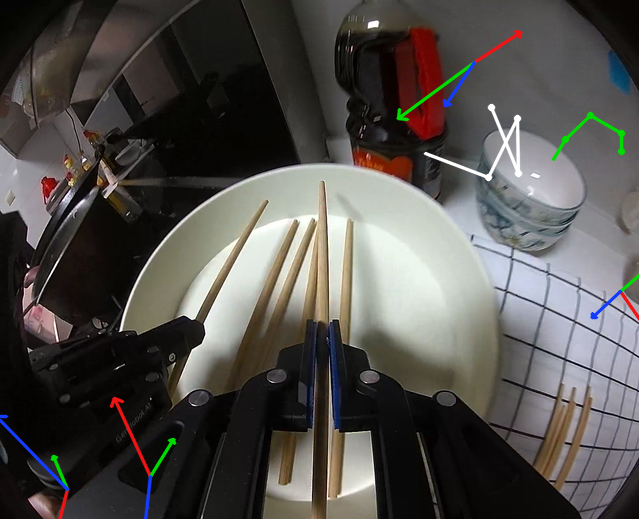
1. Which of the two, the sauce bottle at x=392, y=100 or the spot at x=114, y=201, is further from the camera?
the spot at x=114, y=201
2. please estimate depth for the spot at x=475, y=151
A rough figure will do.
9 in
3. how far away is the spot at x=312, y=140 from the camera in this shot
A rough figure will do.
11 in
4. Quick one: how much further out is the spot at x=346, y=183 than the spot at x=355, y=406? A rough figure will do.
5 in
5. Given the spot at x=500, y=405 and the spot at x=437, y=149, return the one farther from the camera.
the spot at x=437, y=149
